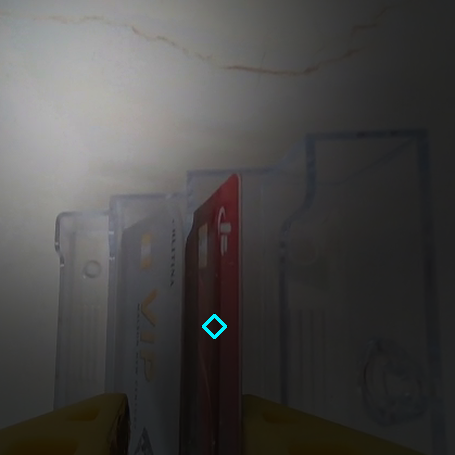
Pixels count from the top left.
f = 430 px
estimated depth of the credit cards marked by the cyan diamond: 3.6 inches
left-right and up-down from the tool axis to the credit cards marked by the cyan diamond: 0.3 inches to the right; 0.7 inches up
